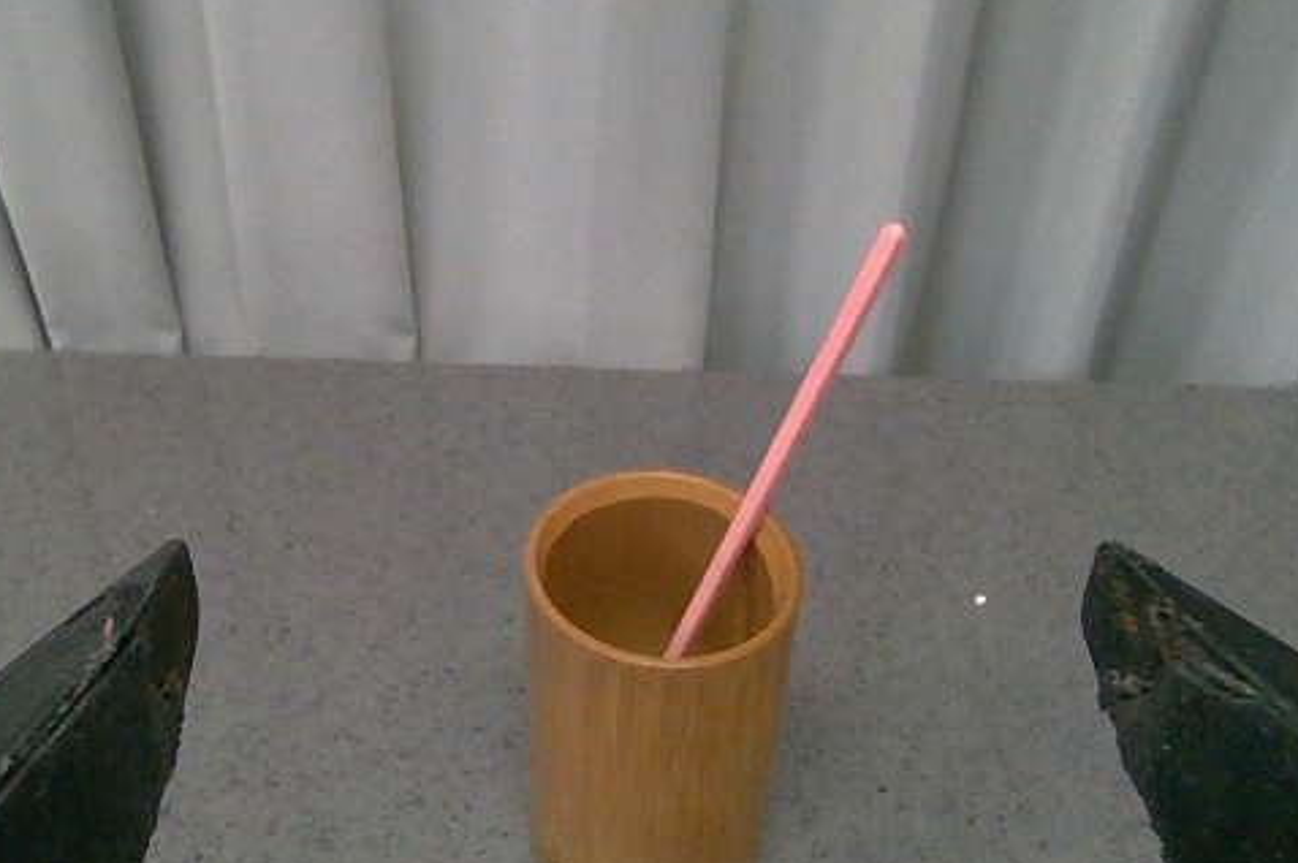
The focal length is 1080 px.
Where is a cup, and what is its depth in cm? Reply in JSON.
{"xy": [653, 750], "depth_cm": 30.1}
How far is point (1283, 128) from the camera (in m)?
0.577
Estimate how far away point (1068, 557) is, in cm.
50.0
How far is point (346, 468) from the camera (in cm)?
55.8
